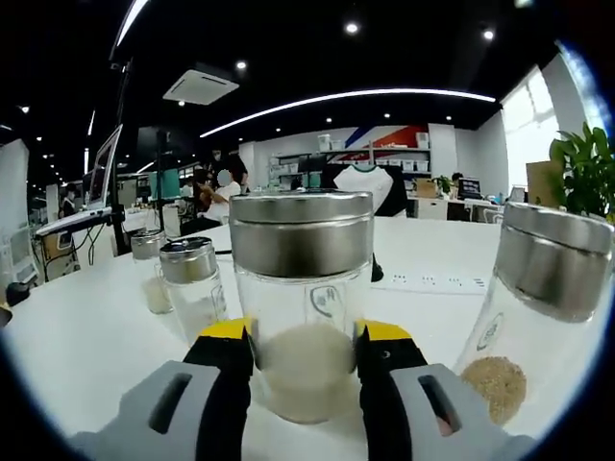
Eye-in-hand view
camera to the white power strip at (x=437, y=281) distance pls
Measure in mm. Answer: 229
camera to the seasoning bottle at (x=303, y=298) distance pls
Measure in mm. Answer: 59
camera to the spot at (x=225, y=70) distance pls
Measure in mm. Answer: 2013
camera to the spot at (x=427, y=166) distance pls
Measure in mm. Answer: 3855
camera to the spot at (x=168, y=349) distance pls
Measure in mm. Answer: 123
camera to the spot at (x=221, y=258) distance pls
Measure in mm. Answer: 358
